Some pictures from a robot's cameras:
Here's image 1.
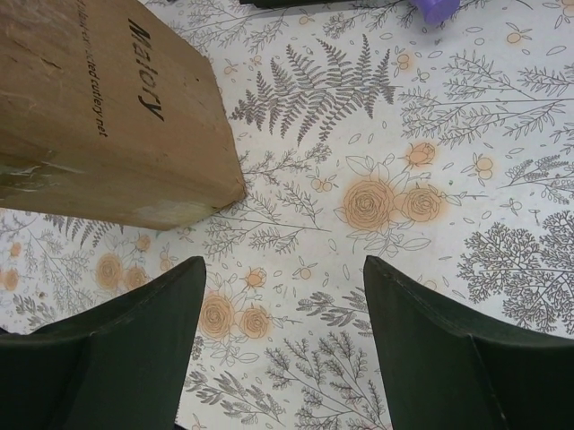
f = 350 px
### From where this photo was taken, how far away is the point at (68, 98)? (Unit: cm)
Around 17.7 centimetres.

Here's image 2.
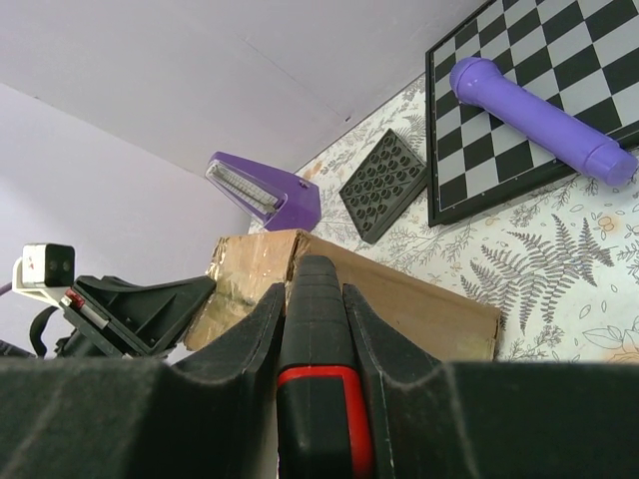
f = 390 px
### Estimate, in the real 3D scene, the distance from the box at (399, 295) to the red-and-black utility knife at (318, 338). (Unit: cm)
approx 19.8 centimetres

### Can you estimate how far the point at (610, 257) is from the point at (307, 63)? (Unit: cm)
Around 54.4 centimetres, point to point.

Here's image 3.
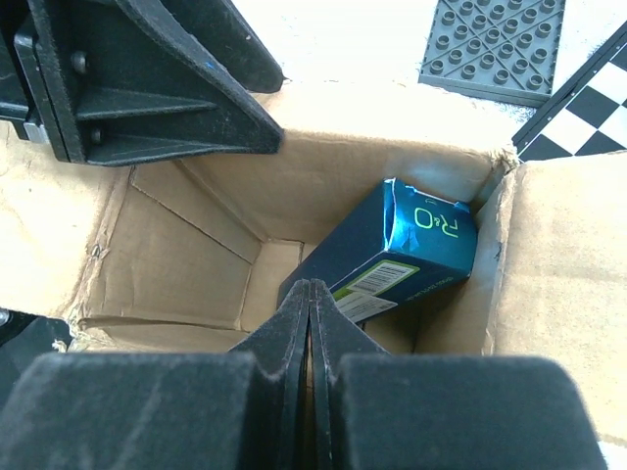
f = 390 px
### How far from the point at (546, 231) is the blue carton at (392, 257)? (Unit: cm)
My estimate is 6.1 centimetres.

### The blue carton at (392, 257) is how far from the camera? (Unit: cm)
I'd estimate 17.2 centimetres.

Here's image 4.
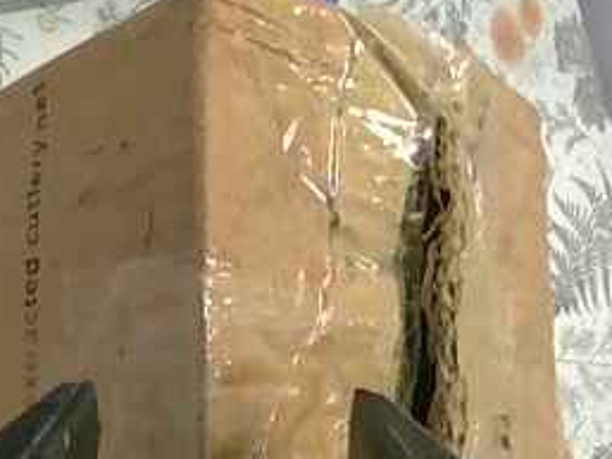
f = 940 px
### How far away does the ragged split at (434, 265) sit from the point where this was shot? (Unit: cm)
19.2 centimetres.

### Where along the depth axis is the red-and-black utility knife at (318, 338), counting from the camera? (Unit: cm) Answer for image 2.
The camera is 9.5 centimetres from the red-and-black utility knife at (318, 338).

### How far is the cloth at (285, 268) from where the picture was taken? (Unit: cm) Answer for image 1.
That's 30.6 centimetres.

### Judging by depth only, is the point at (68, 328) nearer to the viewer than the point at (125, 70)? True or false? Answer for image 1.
True

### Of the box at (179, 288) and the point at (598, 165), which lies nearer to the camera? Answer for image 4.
The box at (179, 288), by the look of it.

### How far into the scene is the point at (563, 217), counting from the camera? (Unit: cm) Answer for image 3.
The camera is 14.2 centimetres from the point at (563, 217).

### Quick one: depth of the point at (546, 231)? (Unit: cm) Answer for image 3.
Close to 14.4 centimetres.

